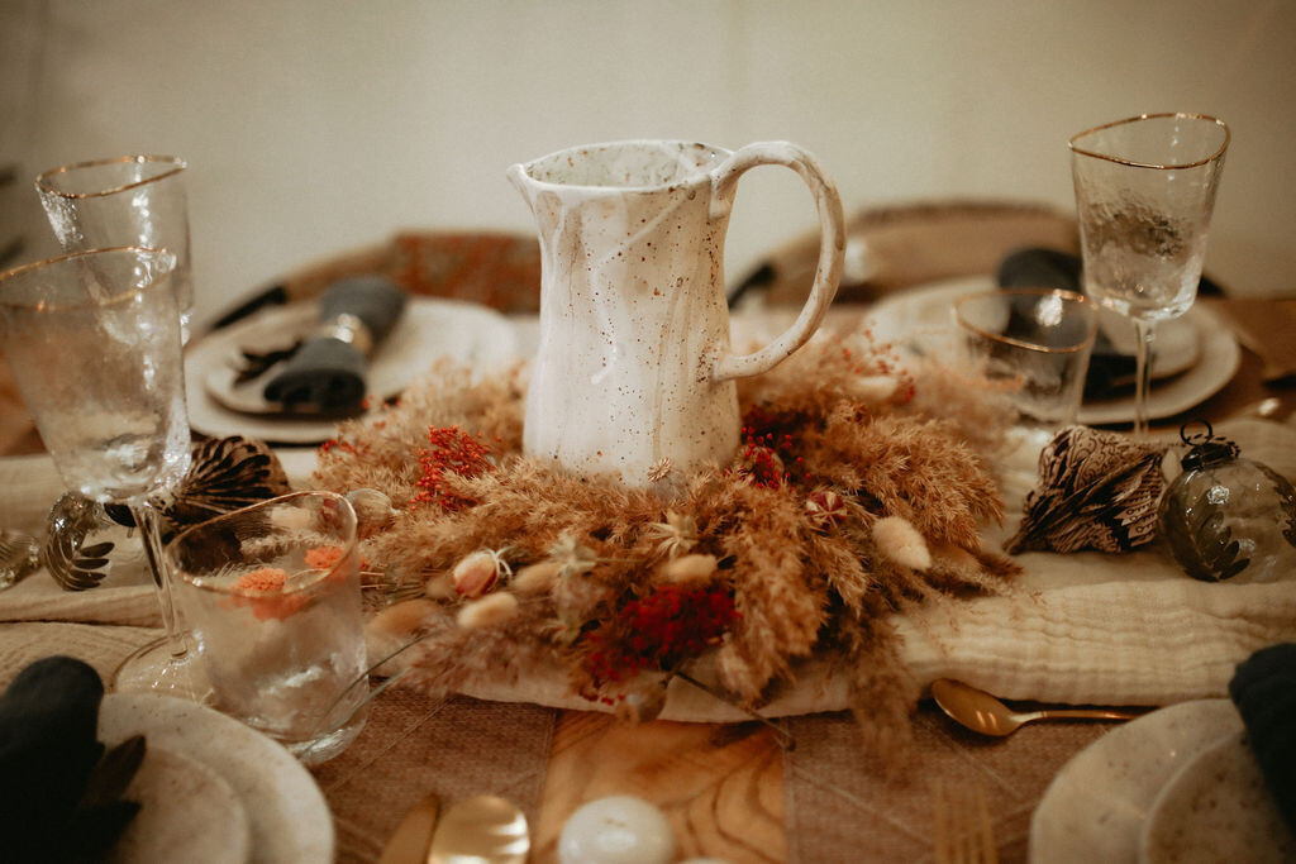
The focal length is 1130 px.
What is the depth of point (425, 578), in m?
0.584
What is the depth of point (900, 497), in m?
0.609
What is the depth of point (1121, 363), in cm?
79.8
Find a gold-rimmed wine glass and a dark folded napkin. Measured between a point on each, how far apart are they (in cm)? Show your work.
Gold-rimmed wine glass: at (1147, 218), depth ≈ 64.4 cm
Dark folded napkin: at (1071, 280), depth ≈ 93.7 cm
Offset across the image ≈ 6.6 cm
Depth offset = 93.7 − 64.4 = 29.3 cm
Straight-line distance = √(offset across the image² + depth offset²) = √(6.6² + 29.3²) = 30.0 cm
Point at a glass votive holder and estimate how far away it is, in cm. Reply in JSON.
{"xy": [280, 616], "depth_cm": 49.7}
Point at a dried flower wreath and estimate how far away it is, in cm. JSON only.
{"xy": [684, 543], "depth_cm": 55.0}
